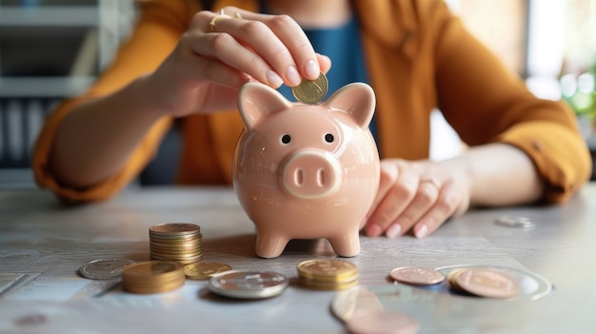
Query: How far is the gold coin at (152, 277) away from the copper coin at (486, 283)?
Result: approx. 17.5 cm
Query: Along the viewing direction, how far away is the gold coin at (152, 277)?
Result: approx. 43.3 cm
Query: Guess how far the copper coin at (486, 283) is from the lens.
Result: approx. 44.2 cm
